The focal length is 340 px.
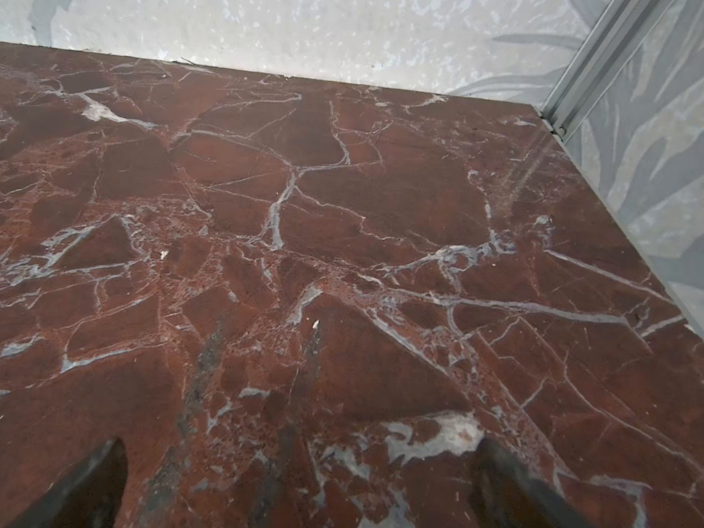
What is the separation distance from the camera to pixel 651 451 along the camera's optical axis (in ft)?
0.67

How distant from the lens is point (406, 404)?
0.603 ft

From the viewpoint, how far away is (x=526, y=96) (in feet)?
1.50

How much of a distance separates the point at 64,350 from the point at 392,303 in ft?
0.59

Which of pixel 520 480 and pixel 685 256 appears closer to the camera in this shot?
pixel 520 480

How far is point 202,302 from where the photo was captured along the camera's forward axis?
0.613 ft

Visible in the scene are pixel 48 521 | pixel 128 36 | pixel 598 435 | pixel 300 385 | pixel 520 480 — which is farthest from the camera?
pixel 128 36

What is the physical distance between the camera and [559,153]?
14.53 inches

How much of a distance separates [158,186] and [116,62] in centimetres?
18.8

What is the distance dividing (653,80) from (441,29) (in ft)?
0.67

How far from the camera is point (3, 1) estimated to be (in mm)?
301

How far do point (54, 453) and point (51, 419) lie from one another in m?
0.01

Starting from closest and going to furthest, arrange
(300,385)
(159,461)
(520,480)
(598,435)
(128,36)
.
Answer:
(520,480) → (159,461) → (300,385) → (598,435) → (128,36)

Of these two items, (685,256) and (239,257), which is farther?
(685,256)

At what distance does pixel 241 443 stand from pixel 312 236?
0.419ft

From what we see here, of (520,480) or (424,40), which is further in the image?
(424,40)

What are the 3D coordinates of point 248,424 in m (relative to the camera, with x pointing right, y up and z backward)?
(-0.049, -0.071, -0.157)

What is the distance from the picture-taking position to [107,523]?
0.249 feet

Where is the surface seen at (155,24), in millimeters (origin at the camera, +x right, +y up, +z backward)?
(-215, 245, -340)

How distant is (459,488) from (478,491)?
0.268 ft

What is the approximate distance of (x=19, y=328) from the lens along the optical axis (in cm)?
15.2

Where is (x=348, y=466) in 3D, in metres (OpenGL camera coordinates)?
(-0.003, -0.086, -0.159)

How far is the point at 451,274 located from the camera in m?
0.24
